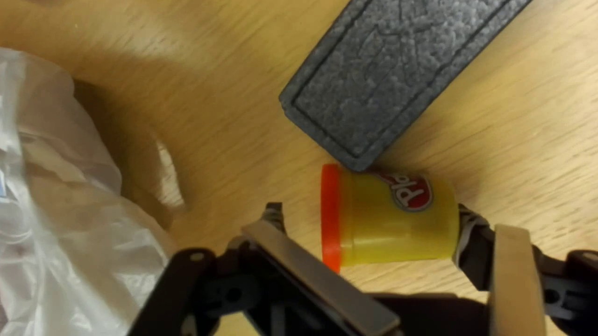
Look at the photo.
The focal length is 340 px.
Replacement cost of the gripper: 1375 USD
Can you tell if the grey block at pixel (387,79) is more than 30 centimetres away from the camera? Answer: No.
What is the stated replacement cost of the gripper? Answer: 1375 USD
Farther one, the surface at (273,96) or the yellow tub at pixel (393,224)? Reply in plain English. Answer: Comparing how far the surface at (273,96) and the yellow tub at pixel (393,224) are from the camera, the farther is the surface at (273,96).
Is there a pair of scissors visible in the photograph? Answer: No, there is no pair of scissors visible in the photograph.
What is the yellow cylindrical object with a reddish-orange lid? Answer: It is a tub of Play-Doh.
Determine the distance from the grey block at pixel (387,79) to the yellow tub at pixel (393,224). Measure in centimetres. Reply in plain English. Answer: From the grey block at pixel (387,79) to the yellow tub at pixel (393,224) it is 5.8 centimetres.
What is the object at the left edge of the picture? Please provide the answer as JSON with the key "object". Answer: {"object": "white plastic bag"}
